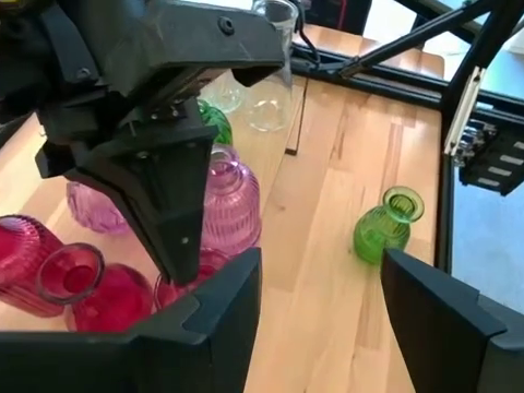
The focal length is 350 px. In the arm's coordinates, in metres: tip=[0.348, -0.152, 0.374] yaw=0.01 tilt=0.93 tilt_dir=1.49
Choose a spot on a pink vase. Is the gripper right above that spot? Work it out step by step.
Pink vase: pixel (4, 246)
Where the gripper would land: (259, 385)
Gap right in the picture ≈ -0.186 m
Gap up in the picture ≈ 0.059 m
Picture right, in the arm's axes = (cos(yaw), sin(yaw)) = (cos(0.01), sin(0.01)) = (1.000, 0.010)
Picture up, in the arm's axes = (-sin(yaw), cos(yaw)) = (-0.010, 1.000)
Move = gap right × picture right + gap up × picture up = -0.186 × (1.000, 0.010) + 0.059 × (-0.010, 1.000) = (-0.187, 0.057) m
Target = tip + move = (0.348, -0.152) + (-0.187, 0.057) = (0.161, -0.095) m
Distance to move = √((-0.187)² + 0.057²) = 0.195 m
Lined up (within 0.02 m)? 0.195 ≥ 0.02, so no
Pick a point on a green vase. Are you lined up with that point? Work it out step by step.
Green vase: pixel (383, 227)
Where the gripper would land: (259, 385)
Gap right in the picture ≈ 0.145 m
Gap up in the picture ≈ 0.172 m
Picture right, in the arm's axes = (cos(yaw), sin(yaw)) = (cos(0.01), sin(0.01)) = (1.000, 0.010)
Picture up, in the arm's axes = (-sin(yaw), cos(yaw)) = (-0.010, 1.000)
Move = gap right × picture right + gap up × picture up = 0.145 × (1.000, 0.010) + 0.172 × (-0.010, 1.000) = (0.143, 0.173) m
Target = tip + move = (0.348, -0.152) + (0.143, 0.173) = (0.491, 0.021) m
Distance to move = √(0.143² + 0.173²) = 0.224 m
Lined up (within 0.02 m)? 0.224 ≥ 0.02, so no
